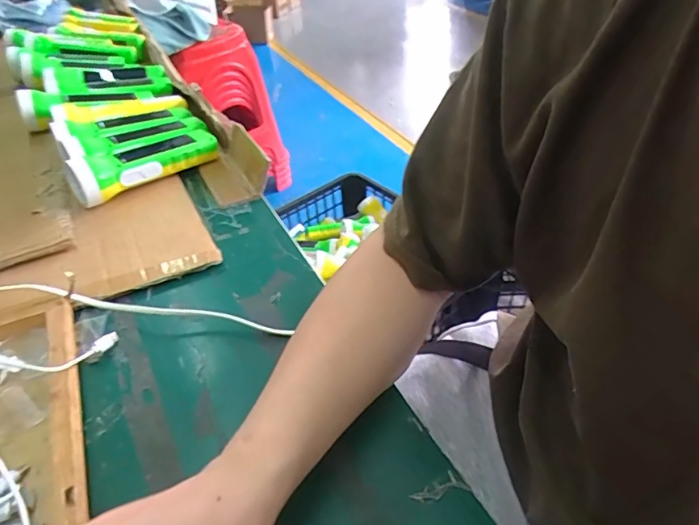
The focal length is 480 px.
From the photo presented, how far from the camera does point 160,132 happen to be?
592 millimetres

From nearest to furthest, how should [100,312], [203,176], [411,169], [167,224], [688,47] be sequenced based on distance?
[688,47] < [411,169] < [100,312] < [167,224] < [203,176]

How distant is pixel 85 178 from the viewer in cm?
50.5

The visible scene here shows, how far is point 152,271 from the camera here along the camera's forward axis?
44.9 cm

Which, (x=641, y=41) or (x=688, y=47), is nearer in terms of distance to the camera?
(x=688, y=47)

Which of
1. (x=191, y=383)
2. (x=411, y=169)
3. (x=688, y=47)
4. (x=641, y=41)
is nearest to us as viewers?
(x=688, y=47)

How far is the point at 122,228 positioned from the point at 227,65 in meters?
1.183

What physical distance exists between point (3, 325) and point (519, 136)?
402mm

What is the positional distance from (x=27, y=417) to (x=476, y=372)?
36.1cm

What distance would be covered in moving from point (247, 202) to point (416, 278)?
261mm

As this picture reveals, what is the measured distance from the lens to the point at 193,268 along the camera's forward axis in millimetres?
452

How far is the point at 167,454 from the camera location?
32.6 cm

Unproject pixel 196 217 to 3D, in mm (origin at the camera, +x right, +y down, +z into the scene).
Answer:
(-164, -48, 515)

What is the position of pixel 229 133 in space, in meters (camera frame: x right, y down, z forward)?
(-0.152, -0.164, 0.612)

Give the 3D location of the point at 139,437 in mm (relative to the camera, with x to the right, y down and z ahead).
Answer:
(-145, 121, 333)

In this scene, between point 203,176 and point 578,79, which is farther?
point 203,176

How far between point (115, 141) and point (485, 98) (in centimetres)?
46.4

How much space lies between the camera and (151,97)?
677 millimetres

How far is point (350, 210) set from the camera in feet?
4.305

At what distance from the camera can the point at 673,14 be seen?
0.666 feet

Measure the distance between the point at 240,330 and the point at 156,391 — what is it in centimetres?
8.0

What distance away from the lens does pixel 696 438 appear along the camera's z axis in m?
0.220

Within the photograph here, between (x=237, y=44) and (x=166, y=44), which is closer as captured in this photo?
(x=166, y=44)
